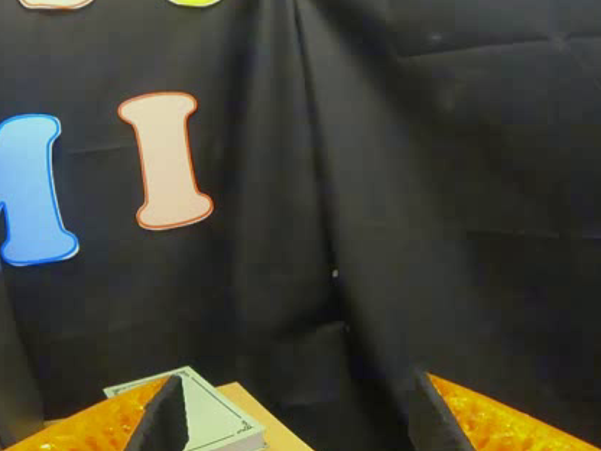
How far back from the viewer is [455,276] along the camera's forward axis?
2.523 ft

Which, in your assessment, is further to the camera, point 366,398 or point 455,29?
point 366,398

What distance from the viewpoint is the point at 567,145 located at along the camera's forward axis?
2.001 feet

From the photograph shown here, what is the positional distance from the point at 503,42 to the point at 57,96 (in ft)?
2.59

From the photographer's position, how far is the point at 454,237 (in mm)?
762

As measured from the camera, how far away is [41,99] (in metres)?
0.71

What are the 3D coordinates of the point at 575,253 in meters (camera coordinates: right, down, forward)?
(0.428, 0.057, 0.626)

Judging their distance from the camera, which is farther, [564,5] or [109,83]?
[109,83]

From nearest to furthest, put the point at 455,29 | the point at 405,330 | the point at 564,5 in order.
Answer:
the point at 564,5, the point at 455,29, the point at 405,330

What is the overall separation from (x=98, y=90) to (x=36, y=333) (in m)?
0.53

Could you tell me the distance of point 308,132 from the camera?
94.2cm

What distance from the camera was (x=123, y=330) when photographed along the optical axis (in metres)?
0.82

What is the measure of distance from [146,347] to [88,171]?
0.40m

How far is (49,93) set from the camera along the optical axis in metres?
0.72

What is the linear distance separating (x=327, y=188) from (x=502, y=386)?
1.819 feet

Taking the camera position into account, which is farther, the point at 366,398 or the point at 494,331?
the point at 366,398

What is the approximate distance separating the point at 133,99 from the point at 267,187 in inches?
13.39

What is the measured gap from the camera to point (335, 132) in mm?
885

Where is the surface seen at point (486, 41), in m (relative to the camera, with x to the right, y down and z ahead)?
(0.311, -0.341, 0.662)

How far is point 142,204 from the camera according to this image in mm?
829

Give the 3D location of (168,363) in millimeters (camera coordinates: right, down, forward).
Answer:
(-267, 323, 877)

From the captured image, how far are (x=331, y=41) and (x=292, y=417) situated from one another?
966mm

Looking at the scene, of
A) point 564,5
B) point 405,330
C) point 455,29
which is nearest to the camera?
point 564,5
